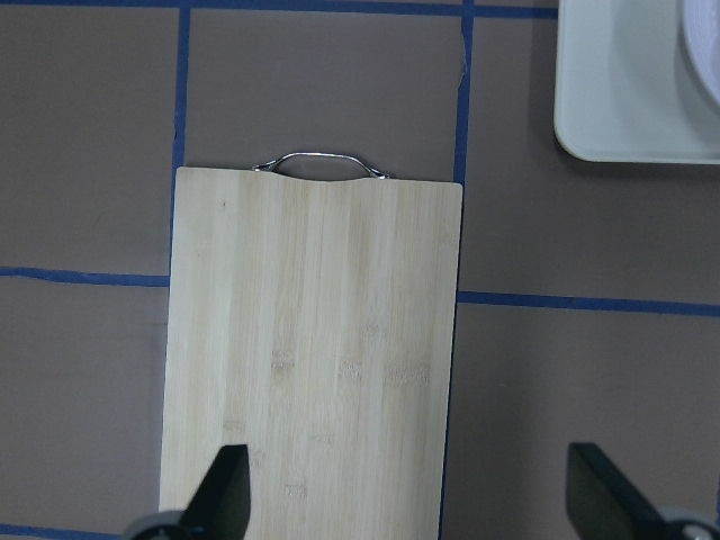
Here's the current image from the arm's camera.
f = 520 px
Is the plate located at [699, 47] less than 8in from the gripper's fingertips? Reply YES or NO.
NO

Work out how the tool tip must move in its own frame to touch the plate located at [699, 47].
right by 10.2in, then up by 8.3in, then forward by 11.5in

